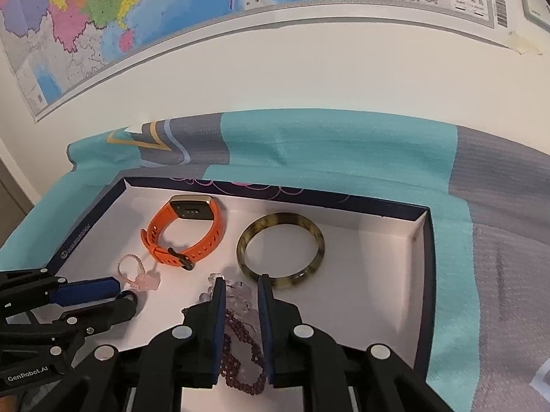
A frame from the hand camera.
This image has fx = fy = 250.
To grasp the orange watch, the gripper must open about 68 millimeters.
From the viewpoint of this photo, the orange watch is 216 millimeters away.
